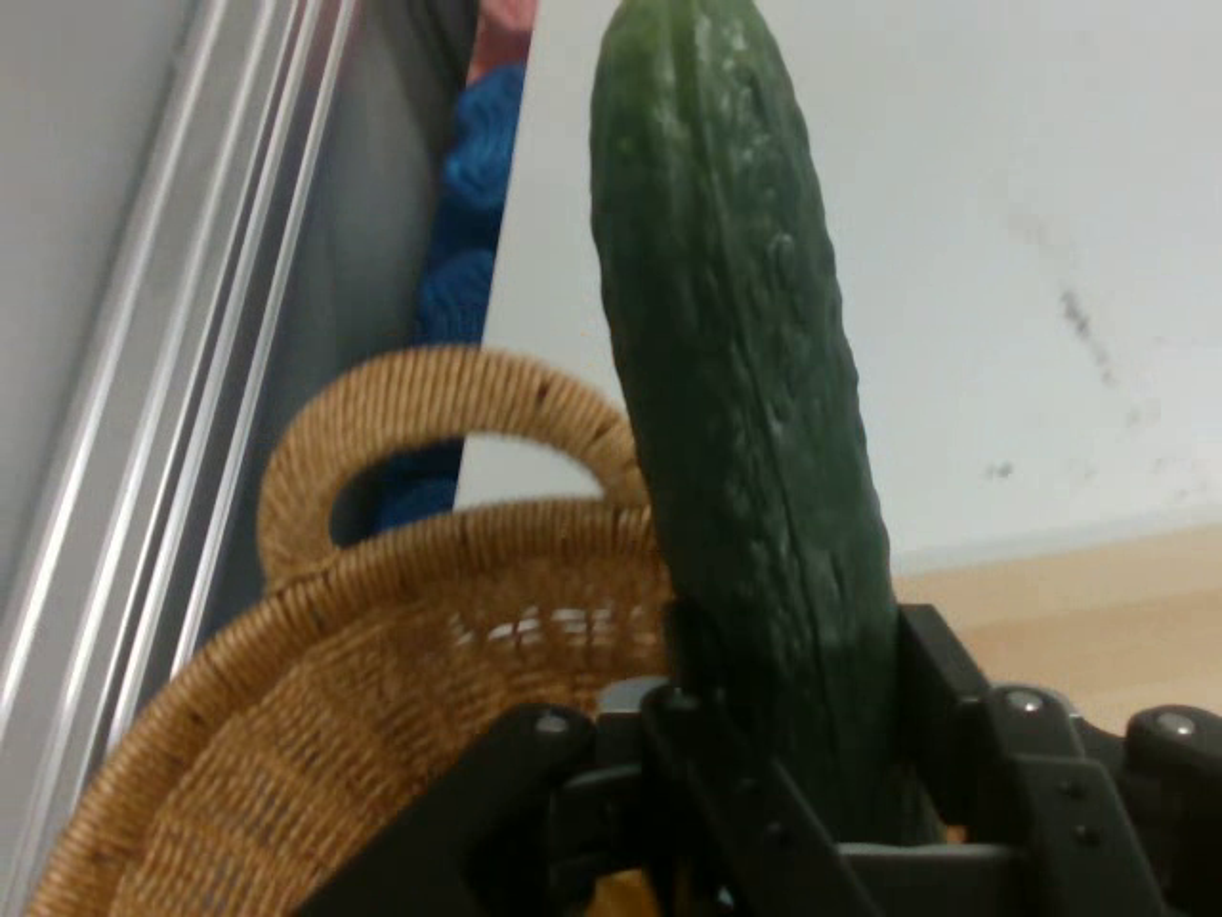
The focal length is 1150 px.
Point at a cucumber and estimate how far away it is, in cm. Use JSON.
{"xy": [736, 371], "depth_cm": 14.3}
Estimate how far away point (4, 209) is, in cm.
44.1
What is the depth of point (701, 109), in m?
0.14
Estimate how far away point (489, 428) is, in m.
0.28
